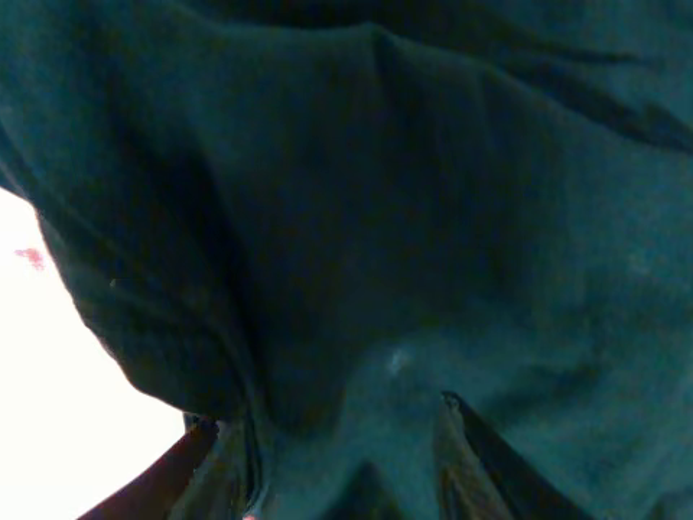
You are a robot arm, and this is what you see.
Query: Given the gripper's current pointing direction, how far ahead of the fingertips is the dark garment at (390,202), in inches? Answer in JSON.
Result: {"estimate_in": 2.0}
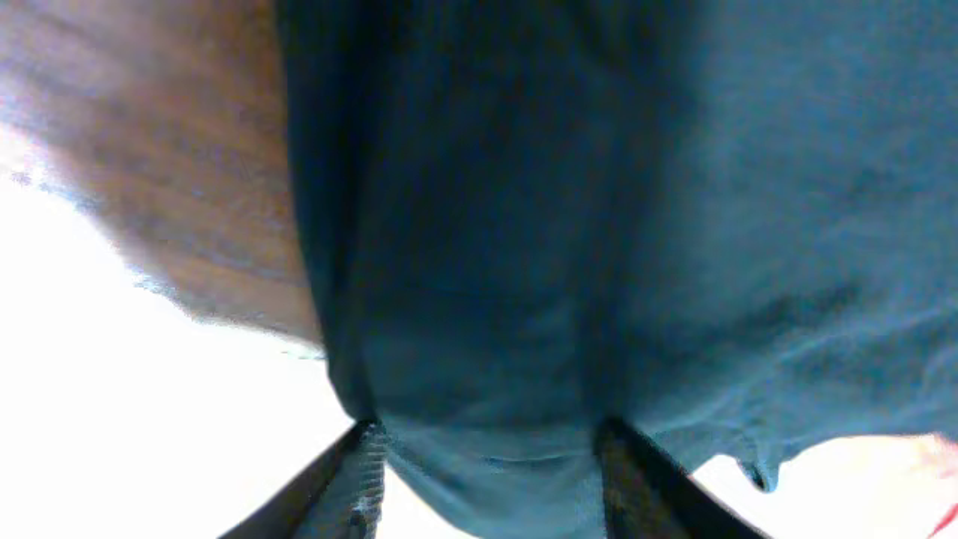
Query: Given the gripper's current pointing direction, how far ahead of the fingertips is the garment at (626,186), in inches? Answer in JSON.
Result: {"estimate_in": 1.3}
